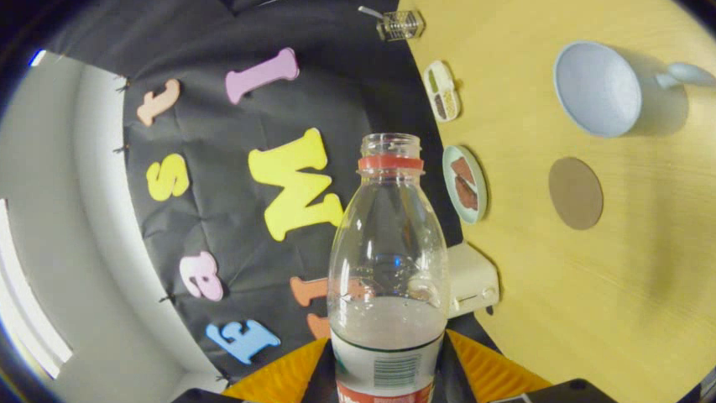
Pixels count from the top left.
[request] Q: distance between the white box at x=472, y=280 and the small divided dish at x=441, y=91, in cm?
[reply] approximately 50.5 cm
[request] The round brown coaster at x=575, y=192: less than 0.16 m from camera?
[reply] nope
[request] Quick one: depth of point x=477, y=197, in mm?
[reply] approximately 546 mm
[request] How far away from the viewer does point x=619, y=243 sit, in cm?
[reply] approximately 19.8 cm
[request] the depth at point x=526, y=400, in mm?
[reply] approximately 51 mm
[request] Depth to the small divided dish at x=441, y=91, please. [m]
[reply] approximately 0.584 m
